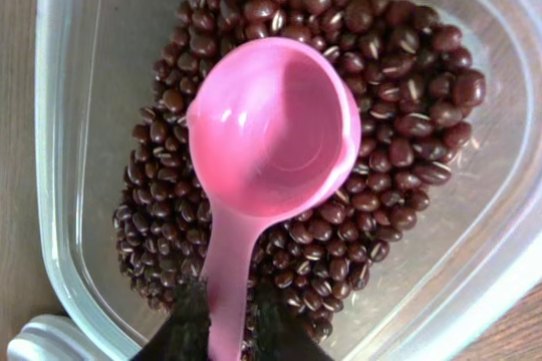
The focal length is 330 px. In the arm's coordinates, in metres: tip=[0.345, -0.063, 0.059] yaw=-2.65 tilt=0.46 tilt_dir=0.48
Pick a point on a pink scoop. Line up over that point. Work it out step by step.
Pink scoop: pixel (269, 131)
Going straight down, the gripper lands at: (236, 298)
Gap right in the picture ≈ -0.001 m
Gap up in the picture ≈ 0.043 m
Picture right, in the arm's axes = (cos(yaw), sin(yaw)) = (cos(-2.65), sin(-2.65)) = (-0.882, -0.472)
Picture up, in the arm's axes = (-sin(yaw), cos(yaw)) = (0.472, -0.882)
Move = gap right × picture right + gap up × picture up = -0.001 × (-0.882, -0.472) + 0.043 × (0.472, -0.882) = (0.021, -0.037) m
New position = tip + move = (0.345, -0.063) + (0.021, -0.037) = (0.366, -0.100) m
Distance to move = √(0.021² + (-0.037)²) = 0.043 m
Lined up before the move (within 0.02 m)? 0.043 ≥ 0.02, so no
